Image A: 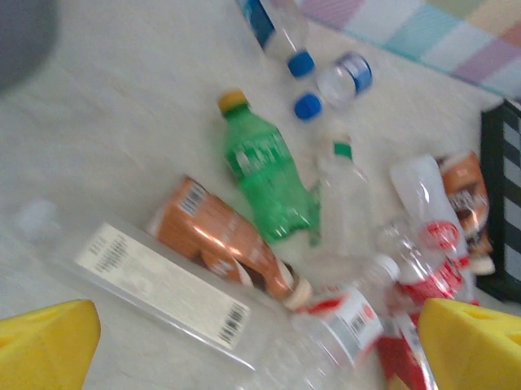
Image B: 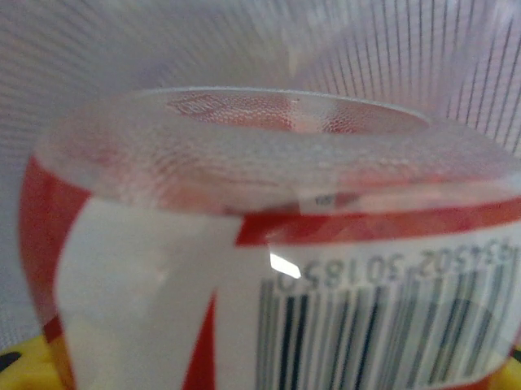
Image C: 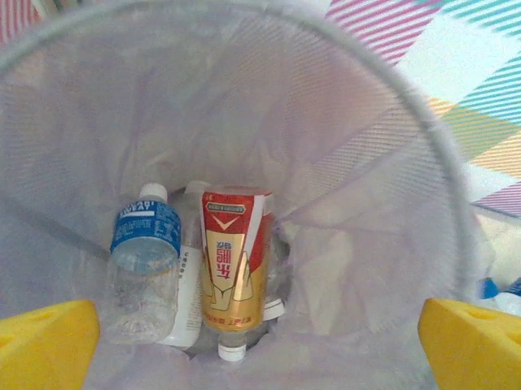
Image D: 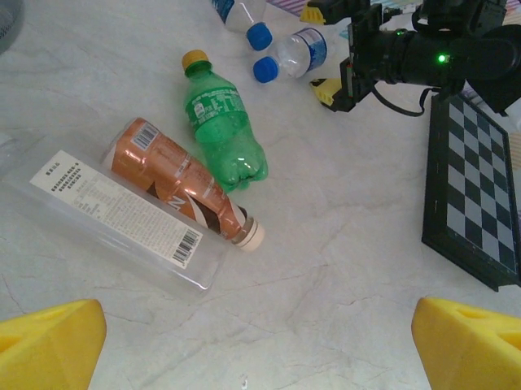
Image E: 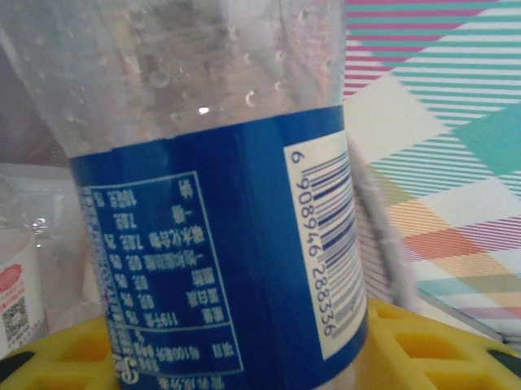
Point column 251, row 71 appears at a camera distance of 6.7 cm.
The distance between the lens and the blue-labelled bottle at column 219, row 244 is 5.5 cm.
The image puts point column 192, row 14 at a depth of 6.4 cm.
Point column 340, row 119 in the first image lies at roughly 44.1 cm from the camera.
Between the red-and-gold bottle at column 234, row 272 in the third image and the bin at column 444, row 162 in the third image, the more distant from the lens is the red-and-gold bottle.
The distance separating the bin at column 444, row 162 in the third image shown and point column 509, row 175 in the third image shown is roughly 36.4 cm.
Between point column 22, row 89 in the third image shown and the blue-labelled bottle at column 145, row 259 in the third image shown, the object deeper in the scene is the blue-labelled bottle at column 145, row 259 in the third image shown.
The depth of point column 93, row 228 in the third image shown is 27.8 cm.
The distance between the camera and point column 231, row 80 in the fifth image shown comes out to 6.7 cm.
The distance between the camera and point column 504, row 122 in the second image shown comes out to 22.4 cm.
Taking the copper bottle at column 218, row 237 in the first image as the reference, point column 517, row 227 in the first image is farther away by 20.0 cm.
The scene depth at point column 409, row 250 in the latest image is 51.5 cm.
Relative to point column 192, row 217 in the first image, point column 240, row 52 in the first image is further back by 16.1 cm.
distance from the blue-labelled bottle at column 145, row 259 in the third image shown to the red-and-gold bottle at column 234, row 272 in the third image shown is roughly 8.1 cm
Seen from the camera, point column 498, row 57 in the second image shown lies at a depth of 18.8 cm.
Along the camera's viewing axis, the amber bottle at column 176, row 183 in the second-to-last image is 27.2 cm out.
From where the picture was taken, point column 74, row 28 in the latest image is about 6.6 cm away.
